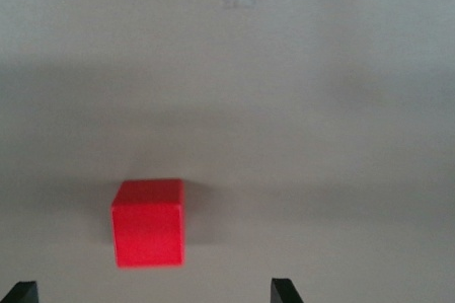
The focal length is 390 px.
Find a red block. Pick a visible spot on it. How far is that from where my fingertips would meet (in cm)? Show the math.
Where the fingertips would meet: pixel (156, 287), depth ≈ 16.4 cm
Red block: pixel (148, 206), depth ≈ 27.0 cm
Ahead = object depth - fingertip depth = 27.0 - 16.4 = 10.6 cm
Right of the fingertips ≈ -1.2 cm
Down from the fingertips ≈ -1.6 cm
Total distance = √(ahead² + right² + down²) = √(10.6² + (-1.2)² + (-1.6)²) = 10.8 cm
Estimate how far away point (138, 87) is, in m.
0.292
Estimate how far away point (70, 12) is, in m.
0.278
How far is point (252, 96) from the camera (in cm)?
29.2
